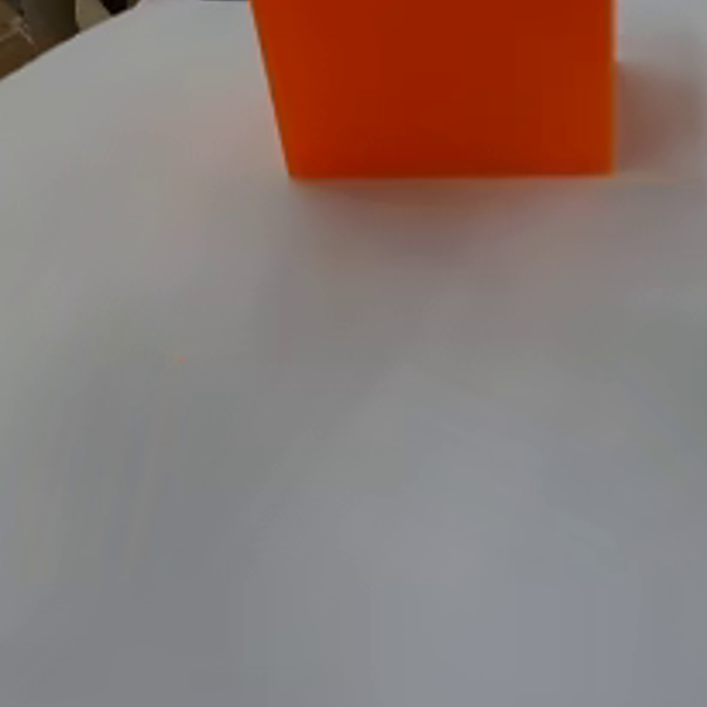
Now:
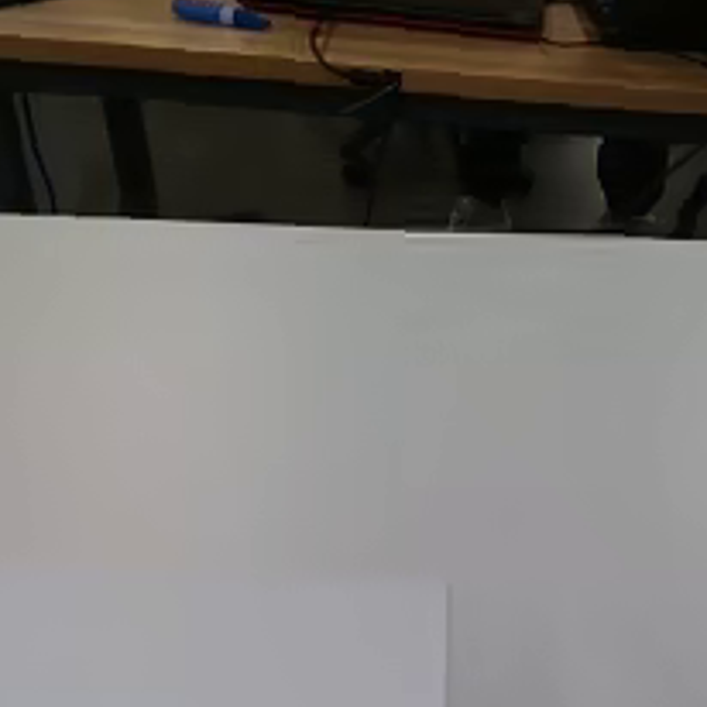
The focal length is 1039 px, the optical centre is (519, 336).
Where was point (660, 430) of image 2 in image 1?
out of view
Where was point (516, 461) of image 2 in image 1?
out of view
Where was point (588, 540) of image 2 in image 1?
out of view
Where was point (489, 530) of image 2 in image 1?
out of view
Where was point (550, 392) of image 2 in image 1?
out of view
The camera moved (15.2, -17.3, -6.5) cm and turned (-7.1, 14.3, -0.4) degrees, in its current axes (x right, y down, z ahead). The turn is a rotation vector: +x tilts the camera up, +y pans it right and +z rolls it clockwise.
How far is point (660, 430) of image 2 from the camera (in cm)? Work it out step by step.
Match in image 1: out of view, so can't triangulate
Depth by eye ≈ 59.5 cm
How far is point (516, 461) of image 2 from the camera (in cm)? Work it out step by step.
Match in image 1: out of view, so can't triangulate
Depth by eye ≈ 56.6 cm
